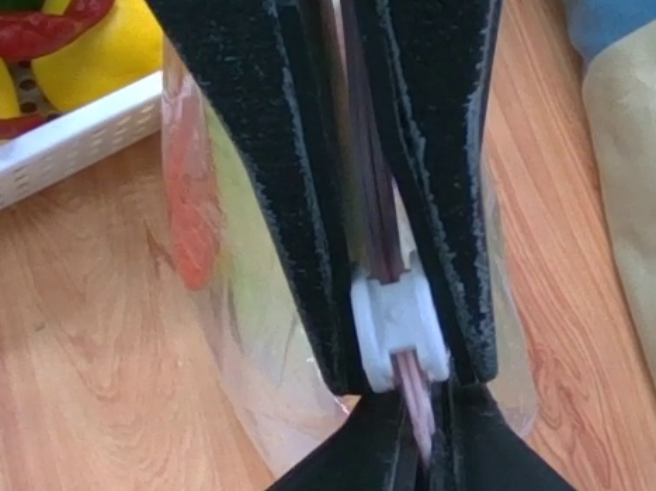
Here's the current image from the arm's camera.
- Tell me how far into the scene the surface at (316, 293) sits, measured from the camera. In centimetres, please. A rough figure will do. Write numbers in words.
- ten centimetres
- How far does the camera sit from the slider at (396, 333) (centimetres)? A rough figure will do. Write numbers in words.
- eleven centimetres
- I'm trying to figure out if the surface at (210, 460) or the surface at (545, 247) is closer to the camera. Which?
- the surface at (210, 460)
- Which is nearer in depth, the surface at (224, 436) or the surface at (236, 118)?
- the surface at (236, 118)
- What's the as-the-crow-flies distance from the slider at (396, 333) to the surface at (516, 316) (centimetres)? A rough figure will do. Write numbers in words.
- thirty-five centimetres
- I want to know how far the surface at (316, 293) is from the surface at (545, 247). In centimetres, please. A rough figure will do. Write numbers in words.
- thirty-eight centimetres
